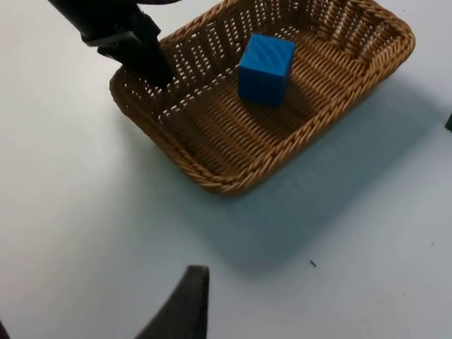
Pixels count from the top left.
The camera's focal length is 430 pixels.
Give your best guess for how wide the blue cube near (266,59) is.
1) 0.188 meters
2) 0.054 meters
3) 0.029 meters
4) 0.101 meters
2
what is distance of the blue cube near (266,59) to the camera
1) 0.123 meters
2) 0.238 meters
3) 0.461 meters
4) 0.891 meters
3
